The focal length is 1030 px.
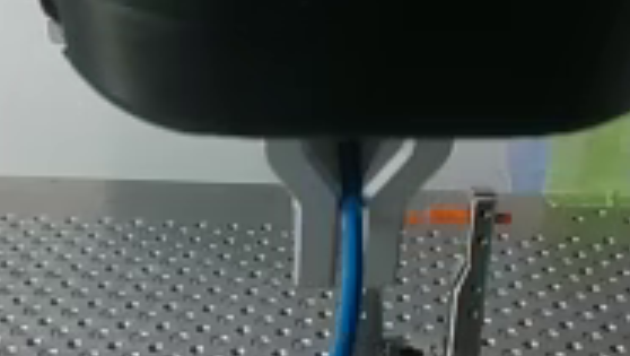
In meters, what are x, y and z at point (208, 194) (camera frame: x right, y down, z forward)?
(-0.069, 0.011, 0.662)

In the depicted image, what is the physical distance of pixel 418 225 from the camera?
0.623 meters

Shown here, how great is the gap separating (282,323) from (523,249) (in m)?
0.163

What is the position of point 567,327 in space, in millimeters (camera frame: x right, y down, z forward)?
(126, 75, 519)

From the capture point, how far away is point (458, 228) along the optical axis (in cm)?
62.2

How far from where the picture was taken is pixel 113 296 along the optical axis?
53.6 cm

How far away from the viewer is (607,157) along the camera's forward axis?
2.230 ft

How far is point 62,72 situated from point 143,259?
23.71 inches

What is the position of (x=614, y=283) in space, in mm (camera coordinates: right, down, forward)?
(161, 57, 561)

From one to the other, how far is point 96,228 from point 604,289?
0.292 m

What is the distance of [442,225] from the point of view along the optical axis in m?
0.624

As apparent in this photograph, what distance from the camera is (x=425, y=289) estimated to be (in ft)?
1.803

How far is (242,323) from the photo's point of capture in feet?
1.678

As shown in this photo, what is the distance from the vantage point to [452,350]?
0.256 metres

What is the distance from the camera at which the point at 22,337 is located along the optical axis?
0.495 metres
